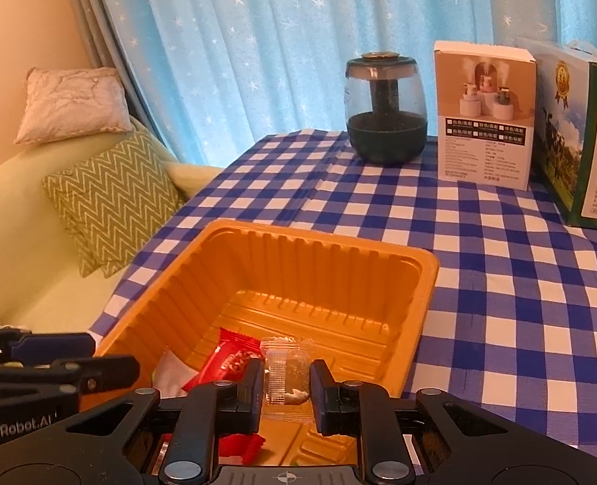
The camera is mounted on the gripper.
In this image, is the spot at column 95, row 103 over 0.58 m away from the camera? Yep.
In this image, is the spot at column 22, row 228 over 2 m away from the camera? Nope.
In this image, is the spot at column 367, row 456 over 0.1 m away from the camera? Nope.
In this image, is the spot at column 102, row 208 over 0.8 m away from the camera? Yep.
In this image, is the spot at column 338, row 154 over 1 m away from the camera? Nope.
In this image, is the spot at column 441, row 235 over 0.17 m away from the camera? Yep.
